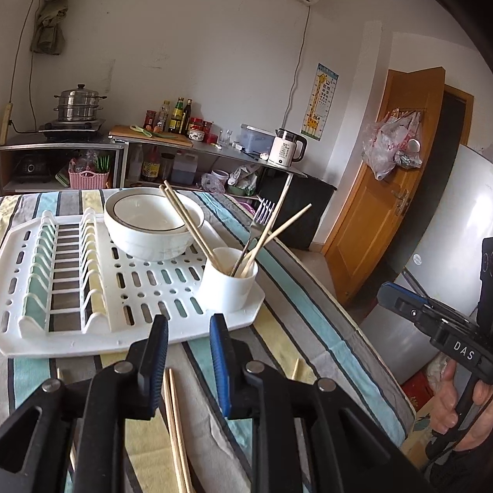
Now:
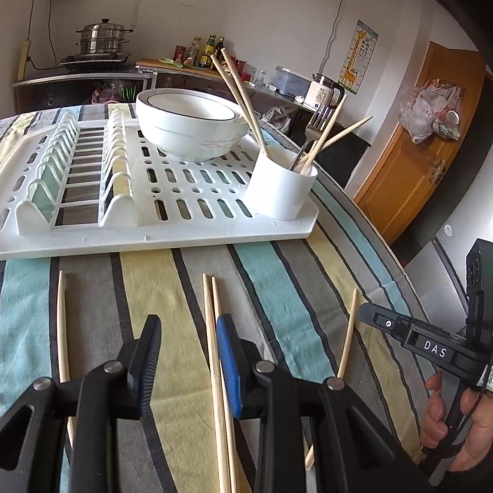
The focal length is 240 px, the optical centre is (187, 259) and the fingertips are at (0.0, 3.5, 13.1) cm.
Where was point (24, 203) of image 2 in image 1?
[24, 318]
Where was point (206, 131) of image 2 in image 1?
[163, 241]
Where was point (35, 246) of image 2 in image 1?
[36, 349]
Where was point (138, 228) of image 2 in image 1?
[112, 334]
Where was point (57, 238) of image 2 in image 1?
[52, 343]
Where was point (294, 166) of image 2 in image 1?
[237, 268]
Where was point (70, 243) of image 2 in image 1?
[62, 348]
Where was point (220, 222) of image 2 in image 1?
[176, 323]
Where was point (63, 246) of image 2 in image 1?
[57, 350]
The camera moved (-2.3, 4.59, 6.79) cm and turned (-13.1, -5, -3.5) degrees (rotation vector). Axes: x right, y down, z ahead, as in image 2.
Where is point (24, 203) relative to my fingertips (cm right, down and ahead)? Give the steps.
Same point in image 1: (24, 318)
Lens distortion: too large to triangulate
Depth by eye ≈ 15.1 cm
Right of the camera ≈ -12.6 cm
Down from the camera ≈ -4.3 cm
From the fingertips = (right, down, depth) - fingertips = (-12.6, -4.3, 15.1) - (0.0, 3.5, 13.1) = (-12.6, -7.8, 2.0) cm
Between the fingers? no
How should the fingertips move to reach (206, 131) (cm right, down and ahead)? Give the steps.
Same point in image 1: (163, 241)
Lens distortion: too large to triangulate
Depth by eye ≈ 23.4 cm
Right of the camera ≈ 2.1 cm
Down from the camera ≈ -13.9 cm
From the fingertips = (right, down, depth) - fingertips = (2.1, -13.9, 23.4) - (0.0, 3.5, 13.1) = (2.1, -17.4, 10.3) cm
Between the fingers? no
